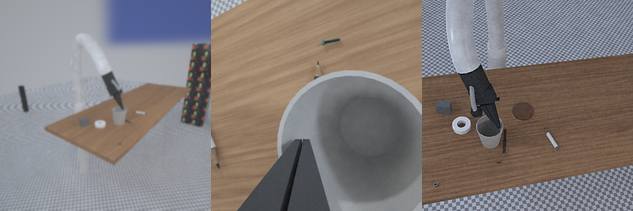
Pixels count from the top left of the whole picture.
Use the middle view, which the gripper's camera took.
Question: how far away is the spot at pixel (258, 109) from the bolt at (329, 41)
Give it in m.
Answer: about 0.119 meters

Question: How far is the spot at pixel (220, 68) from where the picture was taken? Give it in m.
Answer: about 0.271 meters

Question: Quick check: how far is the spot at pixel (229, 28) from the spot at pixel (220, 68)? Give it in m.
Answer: about 0.053 meters

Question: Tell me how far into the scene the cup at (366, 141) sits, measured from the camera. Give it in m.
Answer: about 0.203 meters

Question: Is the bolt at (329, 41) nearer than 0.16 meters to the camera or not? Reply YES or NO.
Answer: NO

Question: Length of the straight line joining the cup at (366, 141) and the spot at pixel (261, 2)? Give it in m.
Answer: about 0.198 meters

